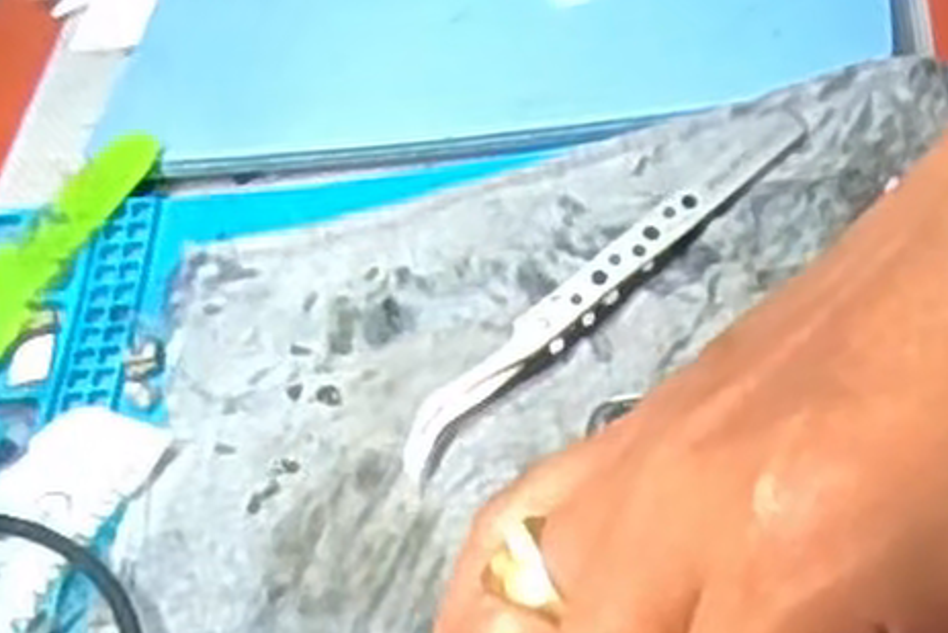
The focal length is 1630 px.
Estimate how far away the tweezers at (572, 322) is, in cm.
35.8
